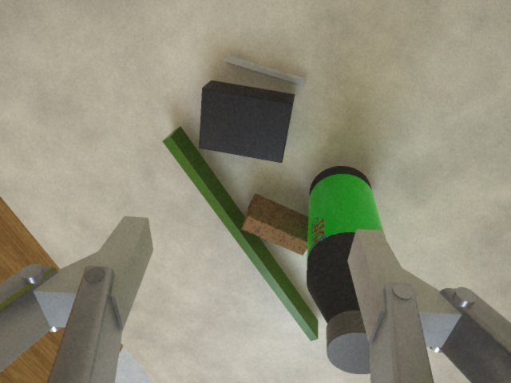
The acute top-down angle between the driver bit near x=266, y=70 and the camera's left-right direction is 15 degrees.
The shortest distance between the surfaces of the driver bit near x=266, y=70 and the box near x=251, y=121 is 7 mm.
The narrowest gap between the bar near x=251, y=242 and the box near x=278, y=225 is 10 mm.
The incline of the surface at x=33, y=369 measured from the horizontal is 90 degrees.
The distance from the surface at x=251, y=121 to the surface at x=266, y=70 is 39 mm.
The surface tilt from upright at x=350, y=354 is 90 degrees.
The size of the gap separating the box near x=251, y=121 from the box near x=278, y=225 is 45 mm.
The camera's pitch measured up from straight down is 30 degrees.
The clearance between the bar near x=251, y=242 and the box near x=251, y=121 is 15 mm.
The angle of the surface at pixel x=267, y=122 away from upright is 90 degrees.
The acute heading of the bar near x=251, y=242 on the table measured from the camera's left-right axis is 58 degrees.
